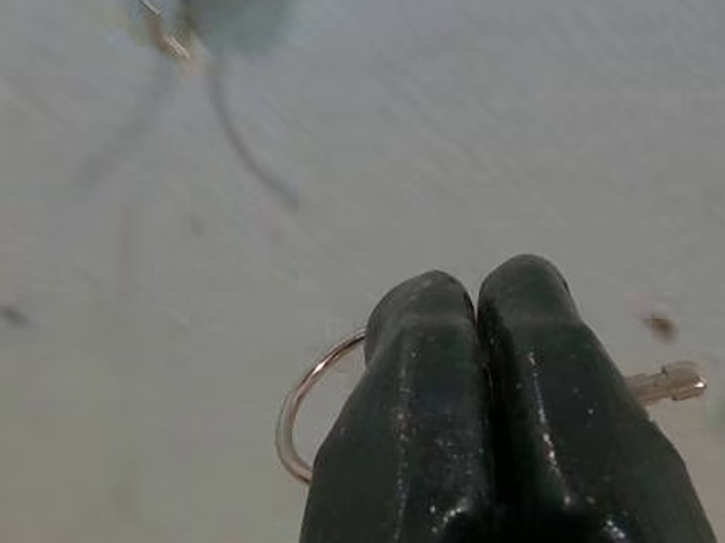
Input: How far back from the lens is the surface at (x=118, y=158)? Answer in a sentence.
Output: The surface at (x=118, y=158) sits about 248 mm away.
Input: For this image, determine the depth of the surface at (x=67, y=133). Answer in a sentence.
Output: I'd estimate 252 mm.
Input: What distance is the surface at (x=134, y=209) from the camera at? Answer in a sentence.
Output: Its depth is about 251 mm.
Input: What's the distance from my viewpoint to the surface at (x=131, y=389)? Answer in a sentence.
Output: The camera is 268 mm from the surface at (x=131, y=389).
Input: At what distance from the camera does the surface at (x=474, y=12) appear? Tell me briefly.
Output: 198 mm.
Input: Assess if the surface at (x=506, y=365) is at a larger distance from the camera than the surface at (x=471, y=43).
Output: No
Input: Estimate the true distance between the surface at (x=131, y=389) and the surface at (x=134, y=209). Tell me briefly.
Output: Roughly 69 mm.
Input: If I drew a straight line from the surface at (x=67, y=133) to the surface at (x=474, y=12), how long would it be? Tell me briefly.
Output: Estimated: 150 mm.
